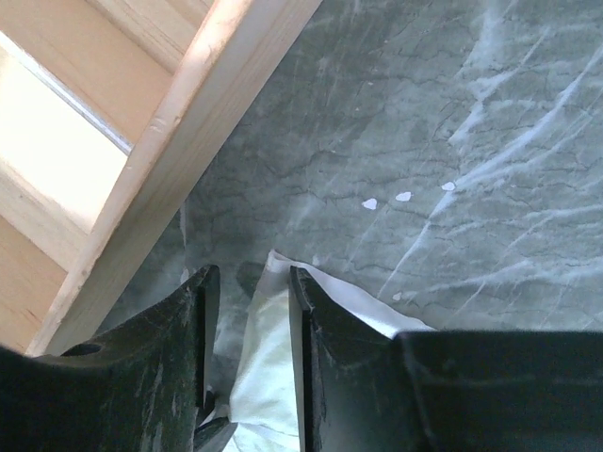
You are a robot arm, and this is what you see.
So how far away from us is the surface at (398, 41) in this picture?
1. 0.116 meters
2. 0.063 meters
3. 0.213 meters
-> 1
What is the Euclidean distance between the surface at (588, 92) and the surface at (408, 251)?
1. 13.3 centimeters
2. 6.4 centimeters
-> 2
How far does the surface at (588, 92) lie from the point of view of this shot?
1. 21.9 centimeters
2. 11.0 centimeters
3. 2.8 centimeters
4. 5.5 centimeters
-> 2
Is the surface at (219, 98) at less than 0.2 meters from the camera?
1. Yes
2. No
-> 1
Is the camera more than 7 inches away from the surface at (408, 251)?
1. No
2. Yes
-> 1
